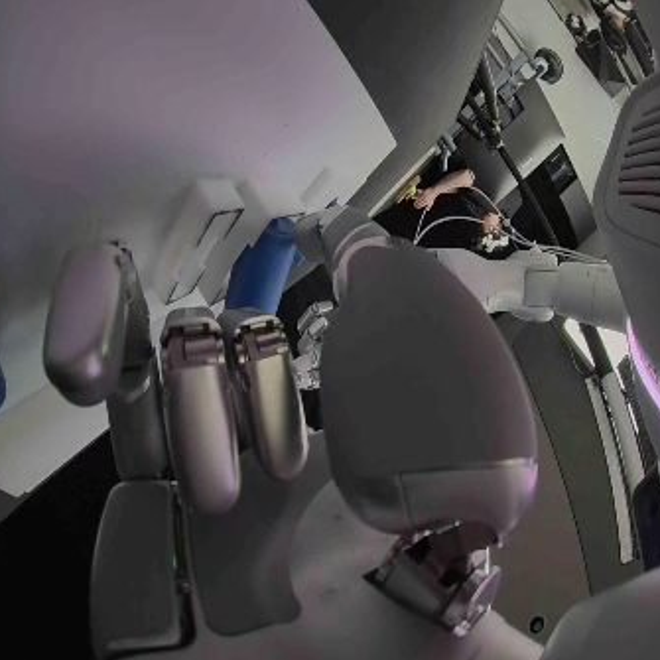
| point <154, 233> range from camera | 88 mm |
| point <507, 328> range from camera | 2347 mm |
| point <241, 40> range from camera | 49 mm |
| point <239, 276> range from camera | 132 mm |
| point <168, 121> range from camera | 54 mm |
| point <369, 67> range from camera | 108 mm |
